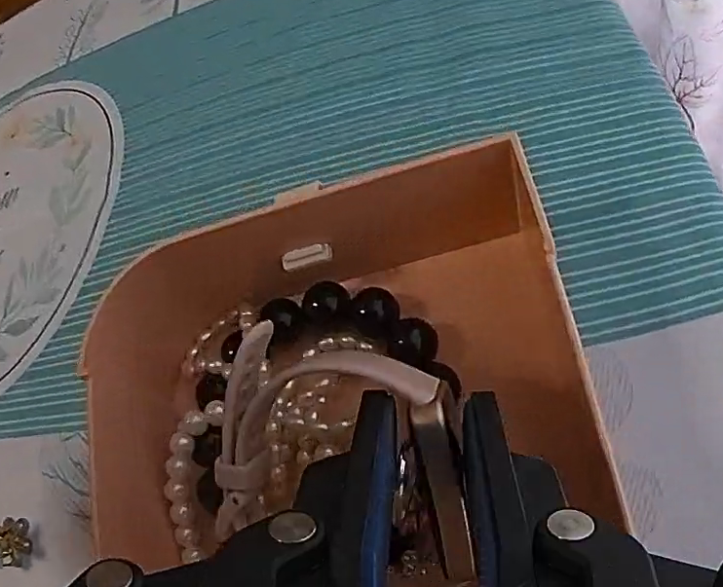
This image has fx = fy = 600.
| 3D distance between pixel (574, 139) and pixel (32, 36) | 38.4 centimetres. |
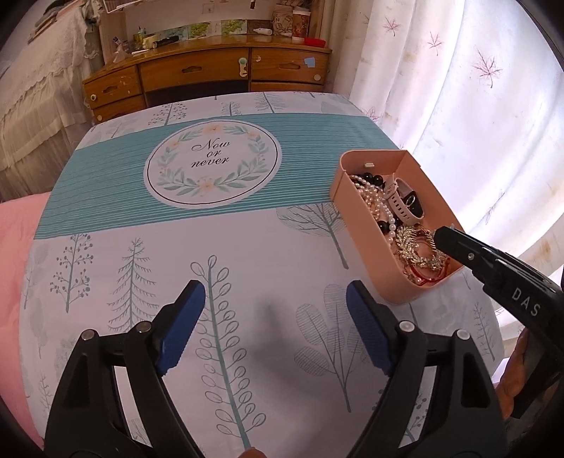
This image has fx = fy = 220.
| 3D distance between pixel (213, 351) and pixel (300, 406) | 8.7 centimetres. |
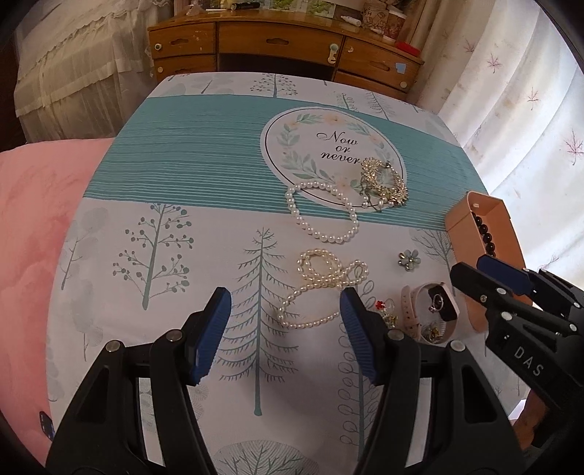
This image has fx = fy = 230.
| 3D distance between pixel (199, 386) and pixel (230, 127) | 29.7 centimetres. |
